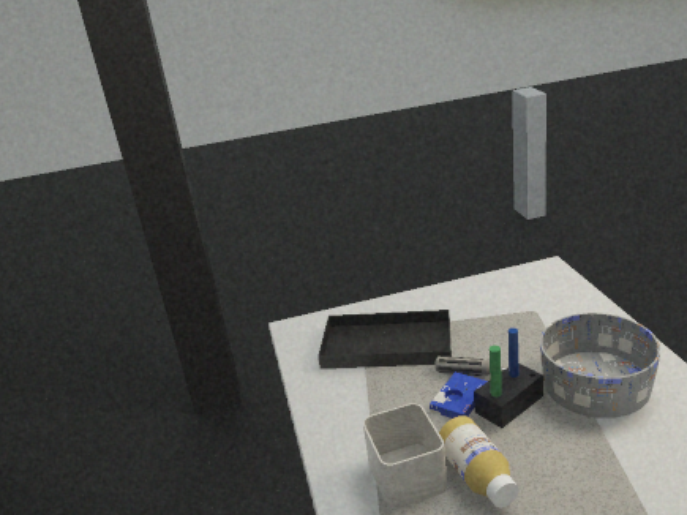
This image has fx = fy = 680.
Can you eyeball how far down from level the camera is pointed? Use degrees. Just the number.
27

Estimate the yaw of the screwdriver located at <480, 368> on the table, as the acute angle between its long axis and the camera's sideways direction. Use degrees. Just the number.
17

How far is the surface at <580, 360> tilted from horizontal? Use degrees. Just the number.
2

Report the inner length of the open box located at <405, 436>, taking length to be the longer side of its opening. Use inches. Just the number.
3.1

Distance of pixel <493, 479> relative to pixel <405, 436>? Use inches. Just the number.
5.1

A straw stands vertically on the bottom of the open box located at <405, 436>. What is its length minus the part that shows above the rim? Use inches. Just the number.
2.3

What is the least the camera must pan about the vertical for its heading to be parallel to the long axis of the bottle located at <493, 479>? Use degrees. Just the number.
17

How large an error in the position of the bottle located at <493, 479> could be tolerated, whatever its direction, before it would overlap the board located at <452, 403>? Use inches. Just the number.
1.5

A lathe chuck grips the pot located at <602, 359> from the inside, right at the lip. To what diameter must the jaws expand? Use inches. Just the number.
5.2

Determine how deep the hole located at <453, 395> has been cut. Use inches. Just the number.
0.3

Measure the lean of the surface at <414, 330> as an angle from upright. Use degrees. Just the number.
89

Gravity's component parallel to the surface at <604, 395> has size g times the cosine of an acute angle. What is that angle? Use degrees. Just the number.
5

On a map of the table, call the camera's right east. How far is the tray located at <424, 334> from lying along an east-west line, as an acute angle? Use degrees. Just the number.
7

